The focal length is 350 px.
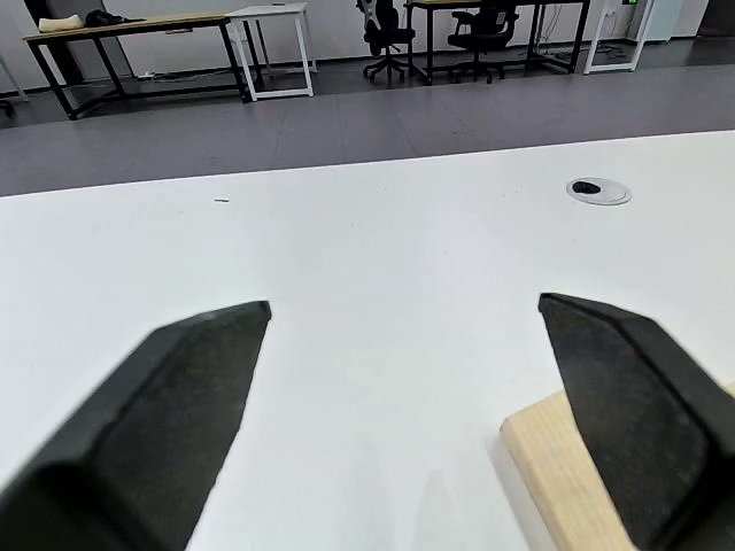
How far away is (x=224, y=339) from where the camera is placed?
0.250ft

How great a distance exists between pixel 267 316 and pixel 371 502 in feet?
0.411

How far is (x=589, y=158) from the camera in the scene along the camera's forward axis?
1.462 ft

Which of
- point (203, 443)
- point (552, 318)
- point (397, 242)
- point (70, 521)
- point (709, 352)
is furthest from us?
point (397, 242)

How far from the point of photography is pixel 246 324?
0.087 meters

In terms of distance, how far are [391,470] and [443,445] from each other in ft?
0.105

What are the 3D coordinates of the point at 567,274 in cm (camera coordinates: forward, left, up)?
(29.7, -15.8, 1.6)

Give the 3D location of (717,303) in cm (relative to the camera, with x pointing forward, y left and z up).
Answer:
(26.2, -25.4, -0.7)

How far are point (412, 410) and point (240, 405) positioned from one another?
143 millimetres

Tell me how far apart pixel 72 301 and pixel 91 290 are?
15 millimetres

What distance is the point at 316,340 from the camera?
0.250m

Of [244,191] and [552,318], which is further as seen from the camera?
[244,191]

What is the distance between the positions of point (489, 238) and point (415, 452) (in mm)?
225

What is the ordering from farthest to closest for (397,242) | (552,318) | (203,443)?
(397,242) > (552,318) > (203,443)

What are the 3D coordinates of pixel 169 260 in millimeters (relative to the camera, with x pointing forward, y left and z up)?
(332, 204, 33)

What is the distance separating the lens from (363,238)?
0.345 meters

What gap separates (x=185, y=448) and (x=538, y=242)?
0.336 meters

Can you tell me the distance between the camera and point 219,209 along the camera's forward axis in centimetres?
38.8

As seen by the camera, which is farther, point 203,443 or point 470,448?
point 470,448

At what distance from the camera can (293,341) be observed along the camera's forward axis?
9.82 inches

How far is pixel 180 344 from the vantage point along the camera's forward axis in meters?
0.063

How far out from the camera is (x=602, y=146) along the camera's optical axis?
1.530 ft

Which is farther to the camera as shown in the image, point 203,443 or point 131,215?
point 131,215
